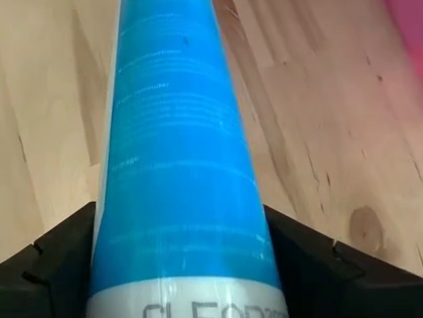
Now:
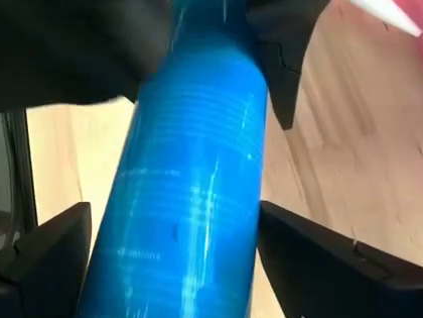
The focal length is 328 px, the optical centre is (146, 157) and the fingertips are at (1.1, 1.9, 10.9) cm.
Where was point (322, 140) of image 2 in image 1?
[273, 59]
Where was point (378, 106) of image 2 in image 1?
[325, 18]
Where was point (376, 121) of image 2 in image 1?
[324, 34]
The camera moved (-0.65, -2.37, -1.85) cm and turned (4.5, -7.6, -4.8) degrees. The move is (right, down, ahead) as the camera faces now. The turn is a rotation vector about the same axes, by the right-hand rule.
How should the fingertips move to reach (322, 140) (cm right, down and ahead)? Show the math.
Same point in image 1: (273, 59)
Lens distortion: small
Without the rotation = (273, 59) rotated by (-4.5, 7.6, 4.8) degrees = (330, 94)
Shift in y = 94 − 140 = -46 px
Pixels from centre = 94 − 157 = -63 px
Depth = (focal length × move down − pixels from centre × move ahead) ÷ shift = (328 × (-2.37) − (-63) × (-1.85)) ÷ (-46) = (-777.36 − 116.55) ÷ (-46) = -893.91 ÷ (-46) = 19.4 cm
Right of the camera = (x − centre x) × depth ÷ focal length = (322 − 146) × 19.4 ÷ 328 = 10.4 cm
Down from the camera = (y − centre y) × depth ÷ focal length = (140 − 157) × 19.4 ÷ 328 = -1.0 cm
From the fingertips = (right, down, depth) − fingertips = (10.4, -1.0, 19.4) − (1.1, 1.9, 10.9) = (9.3, -2.9, 8.5) cm
Between the fingers? no
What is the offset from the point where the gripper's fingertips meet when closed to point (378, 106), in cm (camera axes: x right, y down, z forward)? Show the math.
Same point in image 1: (325, 18)
Lens distortion: small
Without the rotation = (325, 18) rotated by (-4.5, 7.6, 4.8) degrees = (391, 55)
Shift in y = 55 − 106 = -51 px
Pixels from centre = 55 − 157 = -102 px
Depth = (focal length × move down − pixels from centre × move ahead) ÷ shift = (328 × (-2.37) − (-102) × (-1.85)) ÷ (-51) = (-777.36 − 188.7) ÷ (-51) = -966.06 ÷ (-51) = 18.9 cm
Right of the camera = (x − centre x) × depth ÷ focal length = (378 − 146) × 18.9 ÷ 328 = 13.4 cm
Down from the camera = (y − centre y) × depth ÷ focal length = (106 − 157) × 18.9 ÷ 328 = -2.9 cm
From the fingertips = (right, down, depth) − fingertips = (13.4, -2.9, 18.9) − (1.1, 1.9, 10.9) = (12.3, -4.8, 8.0) cm
Between the fingers? no
